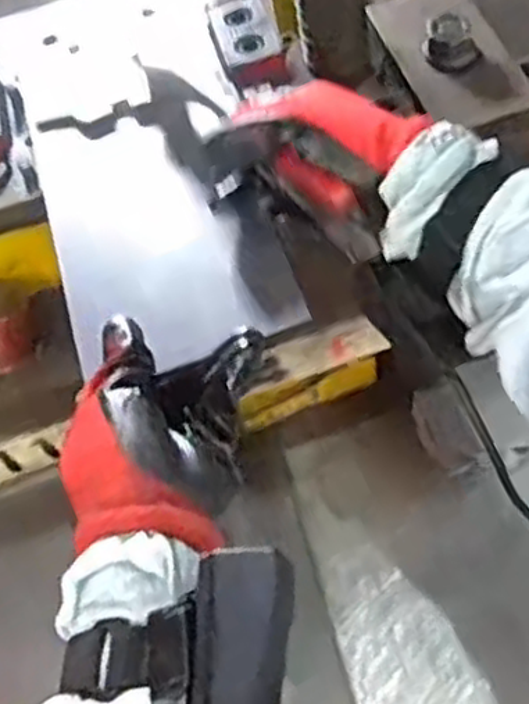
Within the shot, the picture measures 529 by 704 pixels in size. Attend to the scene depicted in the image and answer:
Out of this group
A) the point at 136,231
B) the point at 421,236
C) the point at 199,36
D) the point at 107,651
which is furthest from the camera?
the point at 199,36

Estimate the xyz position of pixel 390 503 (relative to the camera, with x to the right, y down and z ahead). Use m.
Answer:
(0.089, 0.104, 0.631)

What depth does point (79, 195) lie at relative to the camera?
0.527 metres

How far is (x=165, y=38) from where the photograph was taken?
0.577 metres

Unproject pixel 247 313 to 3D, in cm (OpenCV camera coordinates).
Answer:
(-0.9, -2.2, 48.1)

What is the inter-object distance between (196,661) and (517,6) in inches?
30.52

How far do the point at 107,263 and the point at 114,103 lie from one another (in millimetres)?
123

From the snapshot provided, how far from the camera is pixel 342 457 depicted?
64.3cm

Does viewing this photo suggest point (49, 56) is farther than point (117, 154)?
Yes

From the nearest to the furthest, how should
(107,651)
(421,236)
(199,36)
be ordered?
(107,651) < (421,236) < (199,36)

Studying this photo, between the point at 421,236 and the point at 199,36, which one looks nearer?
the point at 421,236

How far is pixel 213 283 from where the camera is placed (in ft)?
1.606

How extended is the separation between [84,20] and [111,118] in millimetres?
123

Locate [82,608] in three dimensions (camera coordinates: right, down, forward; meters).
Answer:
(-0.070, 0.099, 0.375)

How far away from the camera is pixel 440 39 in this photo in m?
0.612

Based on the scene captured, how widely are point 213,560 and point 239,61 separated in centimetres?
33.7

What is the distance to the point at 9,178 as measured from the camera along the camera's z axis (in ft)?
1.811

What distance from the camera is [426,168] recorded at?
0.389 metres

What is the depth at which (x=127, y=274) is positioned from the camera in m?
0.500

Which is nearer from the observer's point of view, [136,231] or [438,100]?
[136,231]

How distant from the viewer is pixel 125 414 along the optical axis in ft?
1.352

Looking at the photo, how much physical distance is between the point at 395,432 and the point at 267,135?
278mm

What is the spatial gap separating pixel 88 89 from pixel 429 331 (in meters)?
0.296
